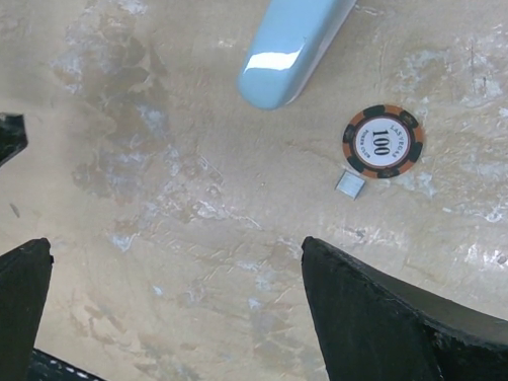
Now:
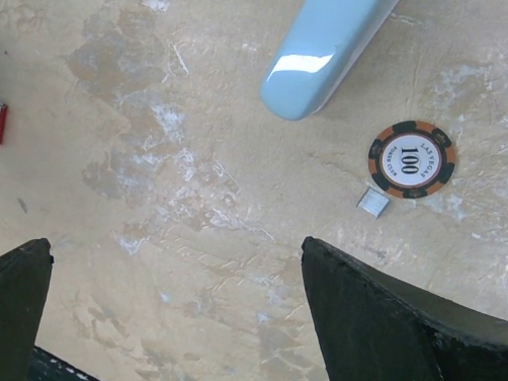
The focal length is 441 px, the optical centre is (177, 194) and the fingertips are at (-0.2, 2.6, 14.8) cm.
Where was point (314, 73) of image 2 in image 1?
[286, 64]
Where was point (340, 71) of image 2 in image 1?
[311, 61]
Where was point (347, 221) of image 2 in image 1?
[327, 204]
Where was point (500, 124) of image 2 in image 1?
[461, 103]
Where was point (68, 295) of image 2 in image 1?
[64, 295]
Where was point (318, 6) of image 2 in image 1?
[285, 1]
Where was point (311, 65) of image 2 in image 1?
[283, 57]
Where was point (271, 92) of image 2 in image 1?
[248, 85]
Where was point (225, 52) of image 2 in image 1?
[202, 49]
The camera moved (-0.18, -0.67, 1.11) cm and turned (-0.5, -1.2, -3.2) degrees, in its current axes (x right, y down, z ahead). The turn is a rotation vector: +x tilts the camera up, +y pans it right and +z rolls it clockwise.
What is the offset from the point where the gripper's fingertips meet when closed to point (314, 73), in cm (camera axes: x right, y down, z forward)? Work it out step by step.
Match in image 1: (286, 64)
Lens distortion: small
With the camera's turn undone = (286, 64) rotated by (0.5, 1.2, 3.2) degrees = (303, 66)
Shift in x = 303 − 314 = -11 px
Pixels from centre = 303 − 177 = 126 px
Depth = (focal length × move right − pixels from centre × move ahead) ÷ shift = (441 × (-0.18) − 126 × 1.11) ÷ (-11) = (-79.38 − 139.86) ÷ (-11) = -219.24 ÷ (-11) = 19.9 cm
Right of the camera = (x − centre x) × depth ÷ focal length = (314 − 177) × 19.9 ÷ 441 = 6.2 cm
Down from the camera = (y − centre y) × depth ÷ focal length = (73 − 194) × 19.9 ÷ 441 = -5.5 cm
Offset = (right, down, depth) − fingertips = (6.2, -5.5, 19.9) − (-0.2, 2.6, 14.8) = (6.4, -8.1, 5.1) cm
Between the fingers? no
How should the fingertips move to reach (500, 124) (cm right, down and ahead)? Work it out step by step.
Match in image 1: (461, 103)
Lens distortion: small
With the camera's turn undone = (461, 103) rotated by (0.5, 1.2, 3.2) degrees = (480, 114)
Shift in x = 480 − 500 = -20 px
Pixels from centre = 480 − 177 = 303 px
Depth = (focal length × move right − pixels from centre × move ahead) ÷ shift = (441 × (-0.18) − 303 × 1.11) ÷ (-20) = (-79.38 − 336.33) ÷ (-20) = -415.71 ÷ (-20) = 20.8 cm
Right of the camera ≈ 15.5 cm
Down from the camera ≈ -3.4 cm
Offset = (right, down, depth) − fingertips = (15.5, -3.4, 20.8) − (-0.2, 2.6, 14.8) = (15.7, -6.0, 6.0) cm
Between the fingers? no
